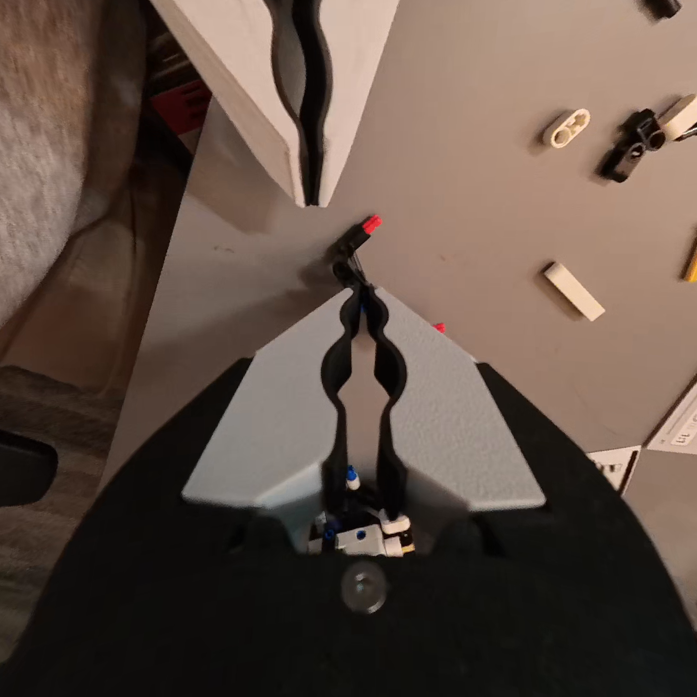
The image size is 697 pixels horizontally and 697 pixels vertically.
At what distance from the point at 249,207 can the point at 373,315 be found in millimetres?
77

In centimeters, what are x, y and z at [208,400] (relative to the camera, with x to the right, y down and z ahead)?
(-3.0, 1.1, 8.6)

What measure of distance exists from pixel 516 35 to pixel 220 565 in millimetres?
175

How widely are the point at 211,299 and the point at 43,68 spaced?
10.1 cm

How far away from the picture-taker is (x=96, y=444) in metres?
1.229

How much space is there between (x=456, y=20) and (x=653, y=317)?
0.171 meters

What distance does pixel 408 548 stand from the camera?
0.226 metres

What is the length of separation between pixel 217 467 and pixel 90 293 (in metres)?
0.267

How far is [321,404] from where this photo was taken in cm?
8.4

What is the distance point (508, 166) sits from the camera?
0.494 ft

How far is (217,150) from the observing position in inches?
5.75

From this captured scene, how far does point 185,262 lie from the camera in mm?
171

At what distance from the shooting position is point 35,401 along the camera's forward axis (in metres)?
1.134

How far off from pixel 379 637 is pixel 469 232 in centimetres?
15.5

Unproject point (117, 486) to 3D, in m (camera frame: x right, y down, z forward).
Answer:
(-0.039, 0.023, 0.070)

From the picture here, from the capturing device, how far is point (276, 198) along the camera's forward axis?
157mm

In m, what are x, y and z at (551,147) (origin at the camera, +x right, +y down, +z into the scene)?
(0.083, -0.082, 0.147)

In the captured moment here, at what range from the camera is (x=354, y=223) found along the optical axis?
16.3 centimetres
